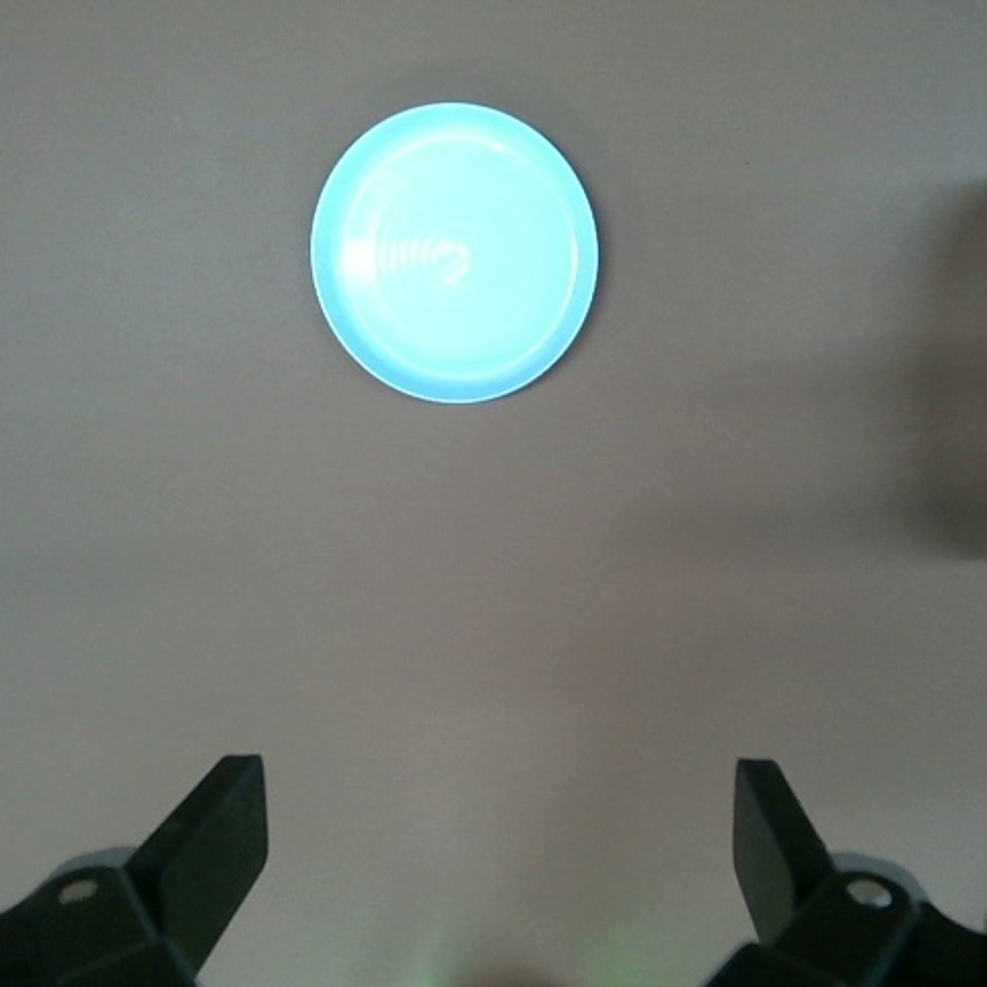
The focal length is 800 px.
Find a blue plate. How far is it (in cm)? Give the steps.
Pixel: (453, 237)
Edge pixels: (454, 103), (454, 401)
Span in pixels = 401 - 103 = 298 px
Real span ~ 18.6 cm
Depth = focal length * real span / span in pixels = 800 * 18.6 / 298 = 49.9 cm
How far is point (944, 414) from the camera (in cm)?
54.3
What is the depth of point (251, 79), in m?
0.50
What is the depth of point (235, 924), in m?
0.67
